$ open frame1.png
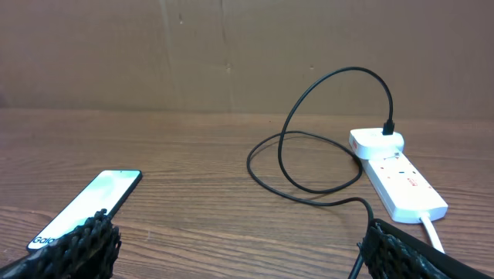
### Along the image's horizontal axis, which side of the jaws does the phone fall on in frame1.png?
left

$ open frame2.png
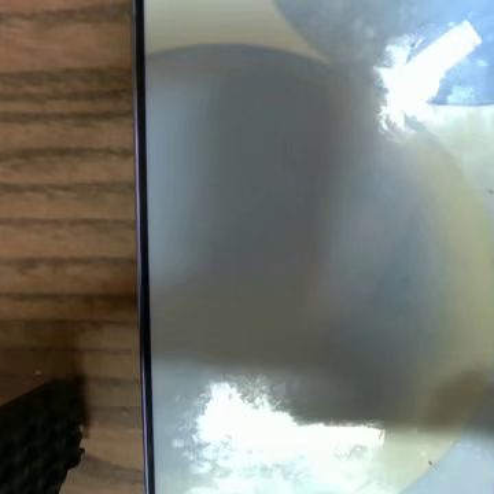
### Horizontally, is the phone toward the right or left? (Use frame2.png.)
right

